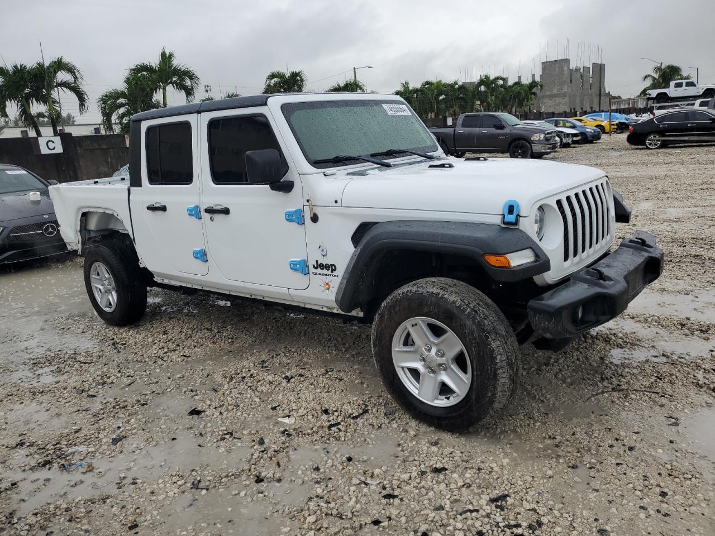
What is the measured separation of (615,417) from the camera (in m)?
3.44

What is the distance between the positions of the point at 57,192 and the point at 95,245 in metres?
0.82

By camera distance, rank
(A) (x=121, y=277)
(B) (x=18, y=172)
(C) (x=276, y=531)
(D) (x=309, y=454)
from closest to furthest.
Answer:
1. (C) (x=276, y=531)
2. (D) (x=309, y=454)
3. (A) (x=121, y=277)
4. (B) (x=18, y=172)

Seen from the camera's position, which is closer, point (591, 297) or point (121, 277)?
point (591, 297)

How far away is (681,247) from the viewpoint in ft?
23.0

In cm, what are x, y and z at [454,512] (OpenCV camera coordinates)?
(45, 114, 271)

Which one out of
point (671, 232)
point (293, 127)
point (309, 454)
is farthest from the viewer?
point (671, 232)

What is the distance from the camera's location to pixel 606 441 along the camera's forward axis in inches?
126

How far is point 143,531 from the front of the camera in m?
2.73

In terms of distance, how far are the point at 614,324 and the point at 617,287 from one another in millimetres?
2043

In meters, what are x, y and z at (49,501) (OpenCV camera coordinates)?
(-1.59, 1.21, 3.03)

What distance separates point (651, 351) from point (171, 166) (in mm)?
3946

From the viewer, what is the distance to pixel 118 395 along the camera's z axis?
422 cm

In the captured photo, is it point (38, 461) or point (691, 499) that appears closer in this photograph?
point (691, 499)

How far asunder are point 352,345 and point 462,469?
75.3 inches

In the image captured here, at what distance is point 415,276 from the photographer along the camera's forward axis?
3.74 metres

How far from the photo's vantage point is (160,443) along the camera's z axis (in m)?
3.51

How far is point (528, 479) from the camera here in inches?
115

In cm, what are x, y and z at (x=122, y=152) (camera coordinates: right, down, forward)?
(-739, -364, 1834)

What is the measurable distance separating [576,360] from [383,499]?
6.81 ft

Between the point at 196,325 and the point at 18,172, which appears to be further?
the point at 18,172

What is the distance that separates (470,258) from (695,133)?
2002 cm

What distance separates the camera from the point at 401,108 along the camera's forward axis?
478cm
